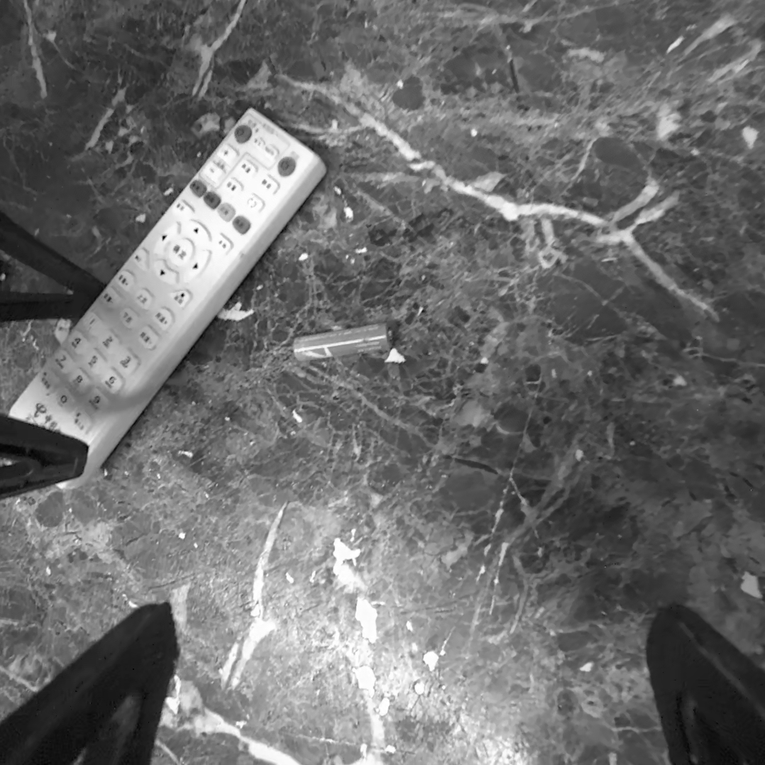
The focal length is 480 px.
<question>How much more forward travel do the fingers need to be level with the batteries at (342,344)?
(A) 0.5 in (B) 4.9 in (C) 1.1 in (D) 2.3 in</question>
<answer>(B) 4.9 in</answer>
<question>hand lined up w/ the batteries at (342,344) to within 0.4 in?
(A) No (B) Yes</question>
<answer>(A) No</answer>
